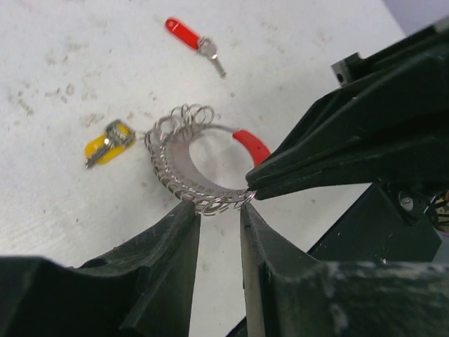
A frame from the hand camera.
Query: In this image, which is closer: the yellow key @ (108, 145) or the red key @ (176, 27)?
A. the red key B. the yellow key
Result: B. the yellow key
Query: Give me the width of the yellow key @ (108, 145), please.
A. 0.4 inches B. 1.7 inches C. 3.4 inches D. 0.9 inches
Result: D. 0.9 inches
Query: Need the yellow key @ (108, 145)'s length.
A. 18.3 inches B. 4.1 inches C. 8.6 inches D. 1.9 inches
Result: D. 1.9 inches
